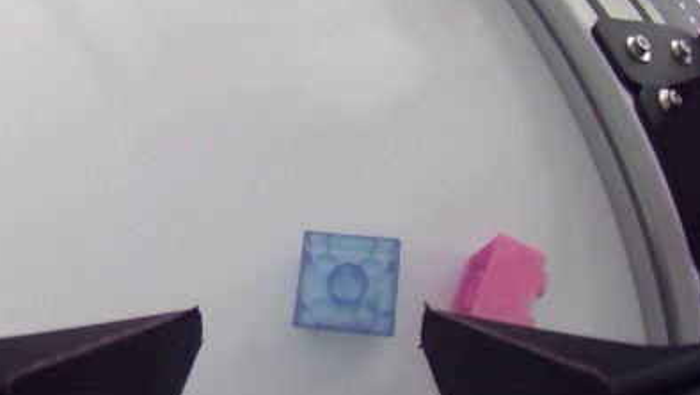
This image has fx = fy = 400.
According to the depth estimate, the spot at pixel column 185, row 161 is sixteen centimetres from the camera.
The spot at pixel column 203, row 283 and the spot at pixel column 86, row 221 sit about seven centimetres from each other.
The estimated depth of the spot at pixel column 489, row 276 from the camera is twelve centimetres.
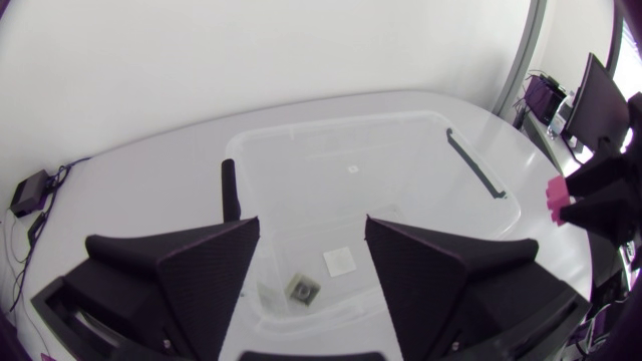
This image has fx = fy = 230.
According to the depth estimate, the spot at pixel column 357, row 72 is sixty-two centimetres from the camera.
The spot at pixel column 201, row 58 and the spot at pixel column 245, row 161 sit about thirty-five centimetres from each other.
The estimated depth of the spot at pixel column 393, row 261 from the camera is seven centimetres.
